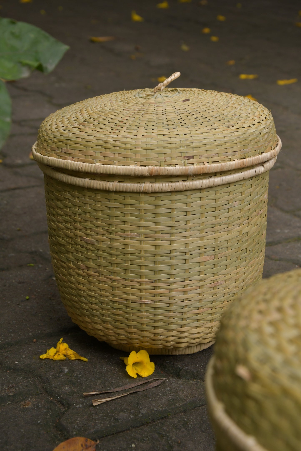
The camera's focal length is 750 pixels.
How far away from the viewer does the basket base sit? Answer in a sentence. The depth is 90.2 centimetres.
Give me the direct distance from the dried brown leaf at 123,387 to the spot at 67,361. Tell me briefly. approx 8.8 centimetres
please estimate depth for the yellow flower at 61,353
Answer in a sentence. The camera is 91.1 centimetres from the yellow flower at 61,353.
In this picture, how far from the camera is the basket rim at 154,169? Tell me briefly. 77.6 centimetres from the camera.
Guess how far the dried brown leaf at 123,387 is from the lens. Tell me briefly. About 86.2 centimetres.
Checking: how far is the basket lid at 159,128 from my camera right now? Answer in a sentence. The camera is 80.7 centimetres from the basket lid at 159,128.
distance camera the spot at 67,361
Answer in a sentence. Its depth is about 91.1 centimetres.
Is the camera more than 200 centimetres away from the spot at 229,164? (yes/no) no
